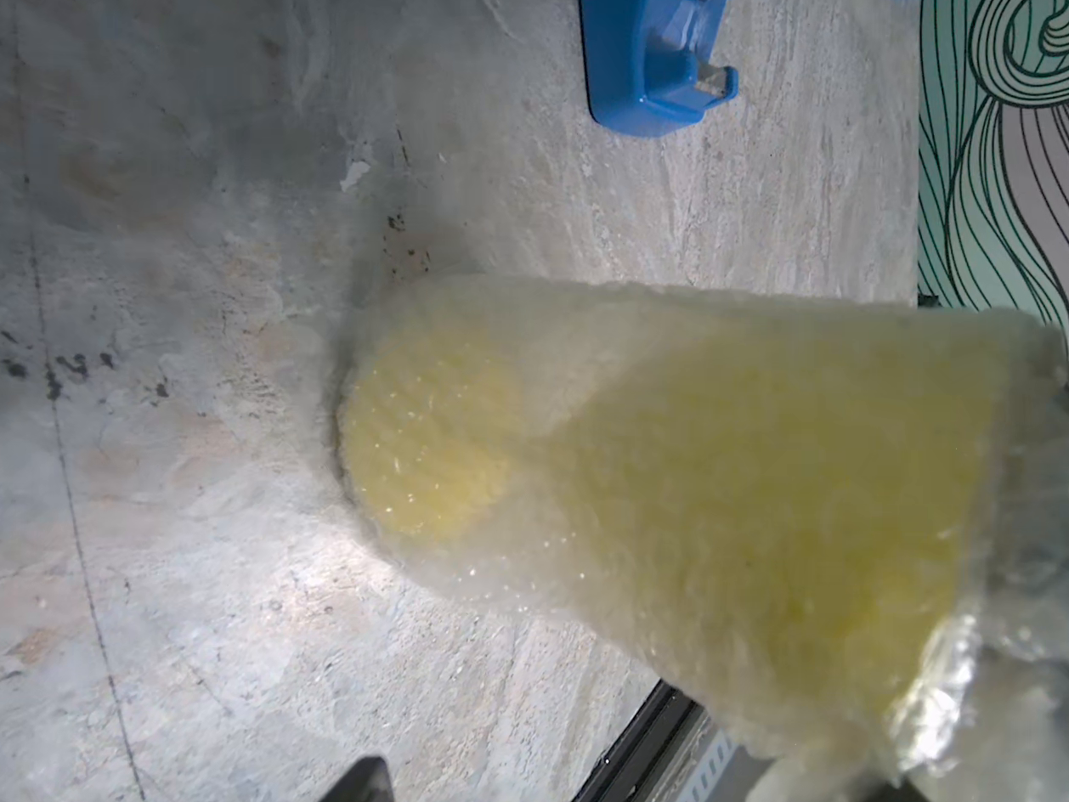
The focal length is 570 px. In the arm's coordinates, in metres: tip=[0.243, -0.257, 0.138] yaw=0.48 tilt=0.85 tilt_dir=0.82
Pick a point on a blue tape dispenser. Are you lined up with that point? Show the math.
Blue tape dispenser: at (657, 29)
Spot straight below the gripper: (312, 555)
Offset right in the picture: about 0.134 m
Offset up in the picture: about 0.173 m
Picture right, in the arm's axes = (cos(yaw), sin(yaw)) = (cos(0.48), sin(0.48)) = (0.887, 0.462)
Picture up, in the arm's axes = (-sin(yaw), cos(yaw)) = (-0.462, 0.887)
Move = offset right * picture right + offset up * picture up = 0.134 * (0.887, 0.462) + 0.173 * (-0.462, 0.887) = (0.039, 0.215) m
New position = tip + move = (0.243, -0.257) + (0.039, 0.215) = (0.282, -0.042) m
Length of the move = sqrt(0.039^2 + 0.215^2) = 0.219 m
Lined up (within 0.02 m)? 0.219 >= 0.02, so no
